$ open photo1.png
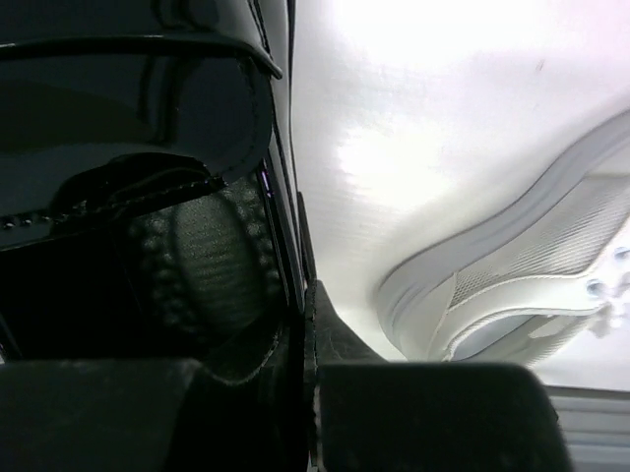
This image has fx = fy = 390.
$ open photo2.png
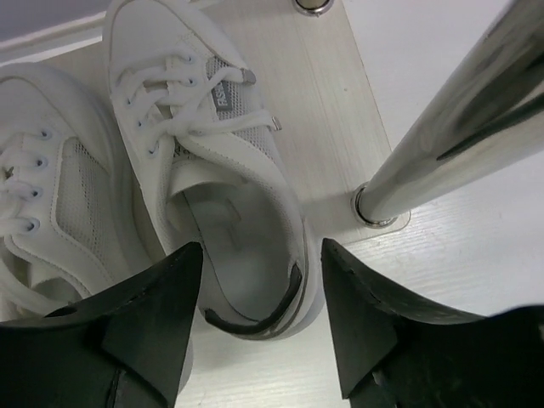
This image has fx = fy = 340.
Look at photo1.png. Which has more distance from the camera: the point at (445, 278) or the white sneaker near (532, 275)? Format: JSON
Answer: {"estimate": "point at (445, 278)"}
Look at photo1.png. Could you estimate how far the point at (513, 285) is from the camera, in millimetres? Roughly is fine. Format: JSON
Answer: {"estimate_mm": 201}
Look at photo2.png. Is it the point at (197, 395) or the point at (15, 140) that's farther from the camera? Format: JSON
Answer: {"estimate": "point at (197, 395)"}
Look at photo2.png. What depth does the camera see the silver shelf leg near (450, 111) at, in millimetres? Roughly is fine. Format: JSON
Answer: {"estimate_mm": 77}
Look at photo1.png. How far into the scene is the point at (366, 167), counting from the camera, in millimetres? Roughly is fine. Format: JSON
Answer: {"estimate_mm": 231}
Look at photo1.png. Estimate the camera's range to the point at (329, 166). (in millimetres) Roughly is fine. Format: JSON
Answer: {"estimate_mm": 229}
